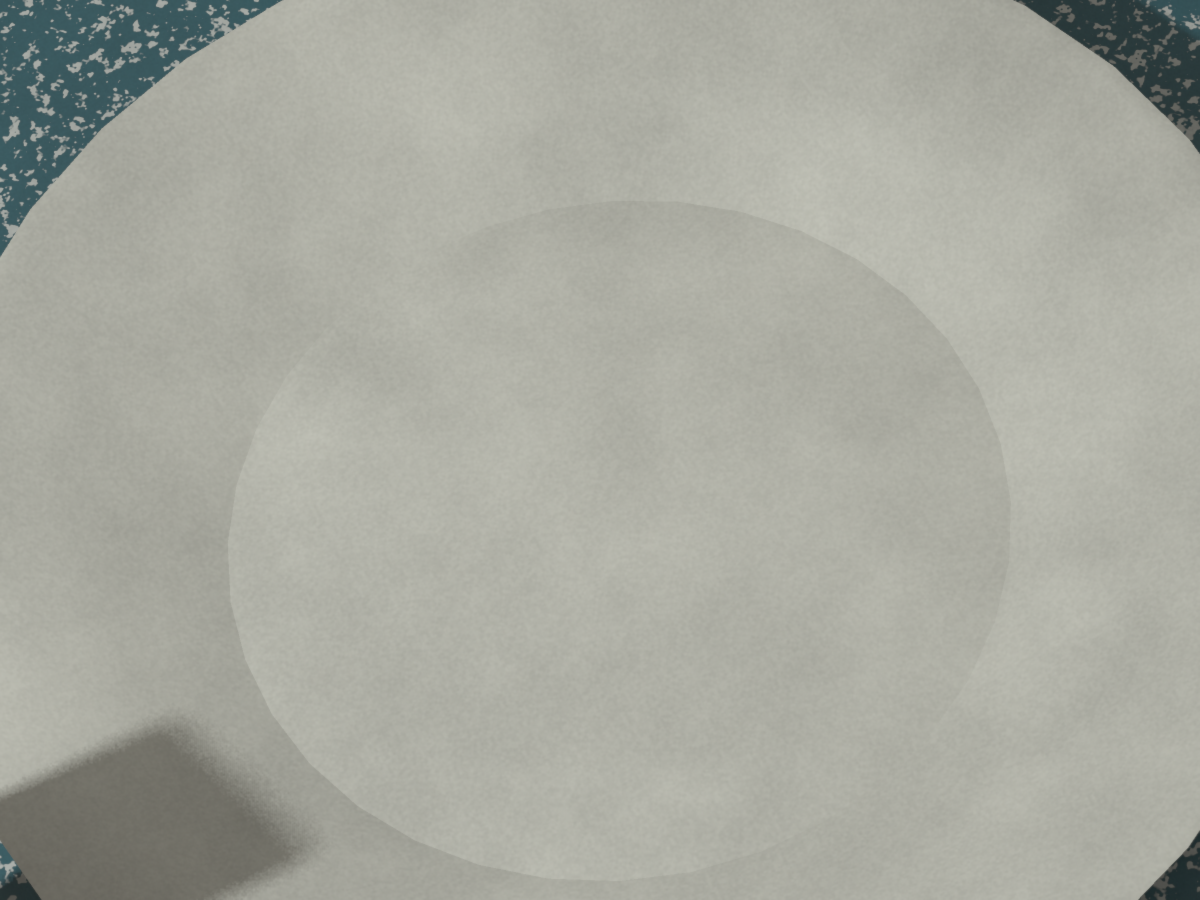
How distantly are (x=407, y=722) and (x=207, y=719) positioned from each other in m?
0.032

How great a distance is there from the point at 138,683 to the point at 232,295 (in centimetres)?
7.5

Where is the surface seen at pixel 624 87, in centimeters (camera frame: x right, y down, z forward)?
(0.4, -6.3, 65.6)

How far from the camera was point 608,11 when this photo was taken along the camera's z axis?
658mm

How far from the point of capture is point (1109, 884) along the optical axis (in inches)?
21.97

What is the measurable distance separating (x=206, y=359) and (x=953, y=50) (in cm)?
13.6

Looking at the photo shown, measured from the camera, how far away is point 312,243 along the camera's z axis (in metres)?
0.649

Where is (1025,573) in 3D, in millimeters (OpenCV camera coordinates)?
(68, 20, 606)

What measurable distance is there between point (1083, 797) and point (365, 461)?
13.5cm

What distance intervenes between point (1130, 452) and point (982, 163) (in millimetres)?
60

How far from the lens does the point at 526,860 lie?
1.933ft

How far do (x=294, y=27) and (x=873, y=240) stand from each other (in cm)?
10.7

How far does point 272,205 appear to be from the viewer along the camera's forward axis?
0.649 m

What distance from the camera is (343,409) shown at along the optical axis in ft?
2.086

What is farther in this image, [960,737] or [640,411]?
[640,411]

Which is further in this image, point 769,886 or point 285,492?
point 285,492

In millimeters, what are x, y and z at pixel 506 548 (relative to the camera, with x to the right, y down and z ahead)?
(-15, 16, 619)

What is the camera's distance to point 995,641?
60.1 centimetres

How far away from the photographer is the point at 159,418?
2.073 feet

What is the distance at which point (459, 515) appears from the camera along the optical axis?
0.623m

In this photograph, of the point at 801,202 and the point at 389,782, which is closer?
the point at 389,782
